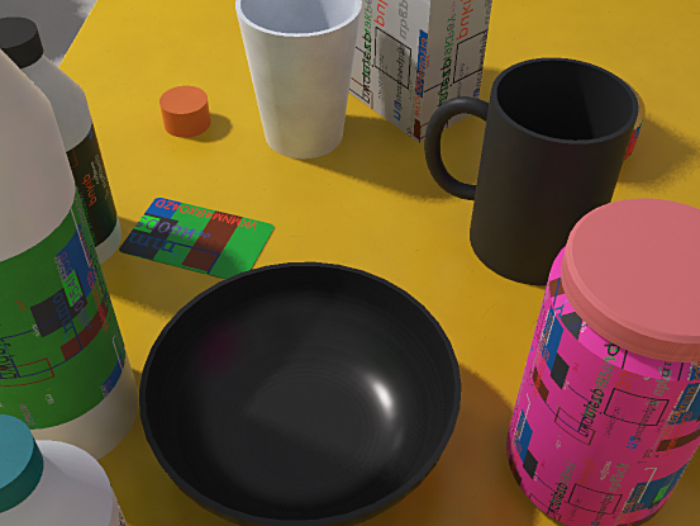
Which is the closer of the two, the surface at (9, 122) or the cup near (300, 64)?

the surface at (9, 122)

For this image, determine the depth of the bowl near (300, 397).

45.5 cm

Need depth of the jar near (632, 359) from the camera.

31.5 cm

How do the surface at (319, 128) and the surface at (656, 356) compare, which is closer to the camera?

the surface at (656, 356)

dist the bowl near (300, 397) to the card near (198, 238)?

14.3 cm

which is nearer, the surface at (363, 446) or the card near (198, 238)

the surface at (363, 446)

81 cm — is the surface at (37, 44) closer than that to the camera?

yep

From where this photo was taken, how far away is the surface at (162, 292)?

51.2 cm

